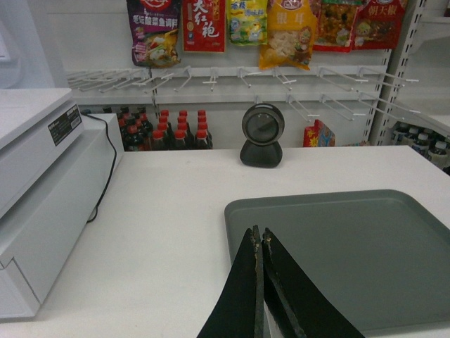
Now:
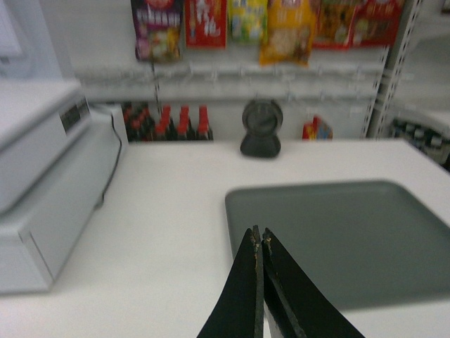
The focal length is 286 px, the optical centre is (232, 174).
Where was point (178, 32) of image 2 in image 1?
[175, 34]
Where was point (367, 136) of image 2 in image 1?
[369, 140]
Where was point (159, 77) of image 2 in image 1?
[156, 80]
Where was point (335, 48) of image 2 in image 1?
[336, 50]
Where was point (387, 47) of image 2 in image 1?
[389, 49]
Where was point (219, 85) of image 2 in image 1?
[218, 89]
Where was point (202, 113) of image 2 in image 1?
[200, 118]
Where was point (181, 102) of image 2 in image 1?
[179, 106]
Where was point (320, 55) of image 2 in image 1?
[321, 58]
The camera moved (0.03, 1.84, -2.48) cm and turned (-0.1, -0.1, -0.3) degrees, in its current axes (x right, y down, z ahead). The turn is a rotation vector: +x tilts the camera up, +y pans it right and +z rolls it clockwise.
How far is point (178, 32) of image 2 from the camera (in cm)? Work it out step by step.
Same point in image 1: (175, 34)
Lens distortion: small
Without the rotation = (175, 34) rotated by (0.1, 0.1, 0.3) degrees = (176, 33)
Disparity in x = 176 − 178 = -2 px, too small to triangulate
Depth by eye ≈ 94.6 cm
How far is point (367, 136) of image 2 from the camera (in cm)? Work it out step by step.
Same point in image 1: (369, 140)
Lens distortion: small
Without the rotation = (369, 140) rotated by (0.1, 0.1, 0.3) degrees = (370, 140)
Disparity in y = 140 − 136 = 4 px, too small to triangulate
Depth by eye ≈ 129.9 cm
